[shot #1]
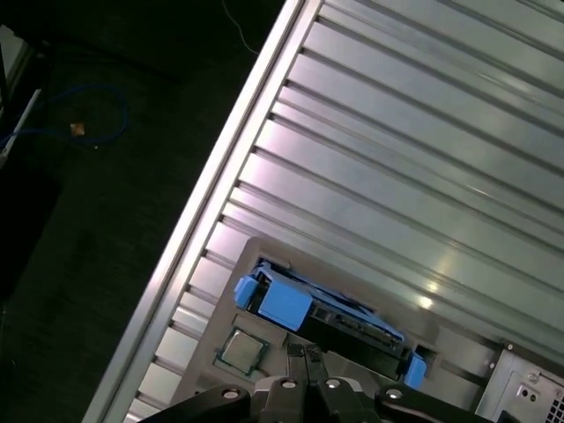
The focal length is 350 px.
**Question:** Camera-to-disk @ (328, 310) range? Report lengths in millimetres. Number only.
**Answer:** 208

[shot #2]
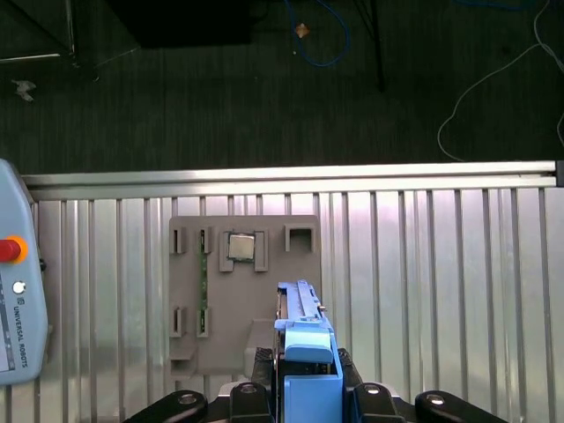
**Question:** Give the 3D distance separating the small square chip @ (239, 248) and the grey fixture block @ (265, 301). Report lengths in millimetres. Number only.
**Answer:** 80

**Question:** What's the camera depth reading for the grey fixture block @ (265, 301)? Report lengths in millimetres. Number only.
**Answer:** 473

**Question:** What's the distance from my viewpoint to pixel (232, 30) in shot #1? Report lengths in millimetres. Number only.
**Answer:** 1194

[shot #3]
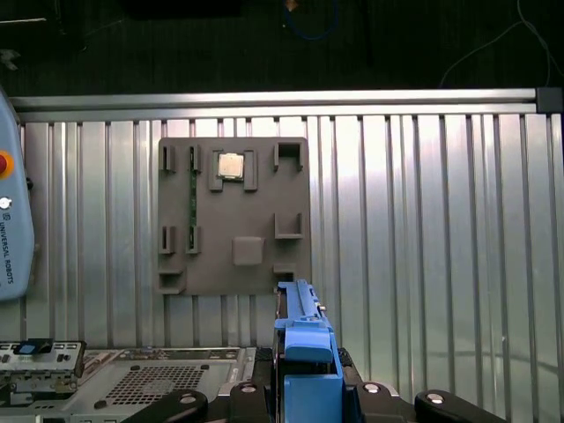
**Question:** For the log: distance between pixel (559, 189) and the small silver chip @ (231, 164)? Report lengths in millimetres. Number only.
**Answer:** 472

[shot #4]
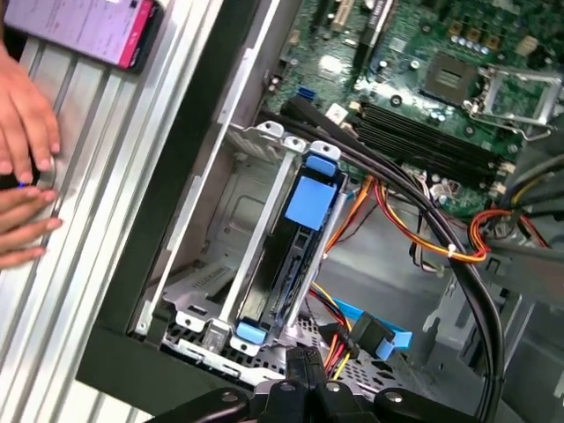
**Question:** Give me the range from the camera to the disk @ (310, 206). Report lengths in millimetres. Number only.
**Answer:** 199

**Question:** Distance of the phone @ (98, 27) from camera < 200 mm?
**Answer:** No.

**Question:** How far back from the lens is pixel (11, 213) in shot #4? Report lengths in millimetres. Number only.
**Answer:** 346

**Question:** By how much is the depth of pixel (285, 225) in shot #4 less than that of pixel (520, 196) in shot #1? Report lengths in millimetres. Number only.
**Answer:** 165

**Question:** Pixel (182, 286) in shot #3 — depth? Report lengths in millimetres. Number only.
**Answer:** 457

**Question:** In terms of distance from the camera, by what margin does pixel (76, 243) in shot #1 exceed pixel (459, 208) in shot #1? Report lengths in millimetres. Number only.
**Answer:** 779

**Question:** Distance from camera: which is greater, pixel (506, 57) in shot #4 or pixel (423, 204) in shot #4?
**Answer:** pixel (506, 57) in shot #4

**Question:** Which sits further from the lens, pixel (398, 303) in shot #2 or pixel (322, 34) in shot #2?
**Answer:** pixel (322, 34) in shot #2

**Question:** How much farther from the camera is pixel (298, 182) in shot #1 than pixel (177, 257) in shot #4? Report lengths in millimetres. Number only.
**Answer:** 99

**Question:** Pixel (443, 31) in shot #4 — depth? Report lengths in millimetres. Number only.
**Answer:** 328

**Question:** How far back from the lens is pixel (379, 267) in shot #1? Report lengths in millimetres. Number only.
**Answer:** 363

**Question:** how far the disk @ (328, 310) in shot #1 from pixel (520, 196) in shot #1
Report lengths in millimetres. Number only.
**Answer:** 288

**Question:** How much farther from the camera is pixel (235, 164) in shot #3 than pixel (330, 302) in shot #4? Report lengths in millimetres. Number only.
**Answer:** 233

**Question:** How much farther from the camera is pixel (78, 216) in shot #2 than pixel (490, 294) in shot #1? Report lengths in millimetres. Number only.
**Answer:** 123

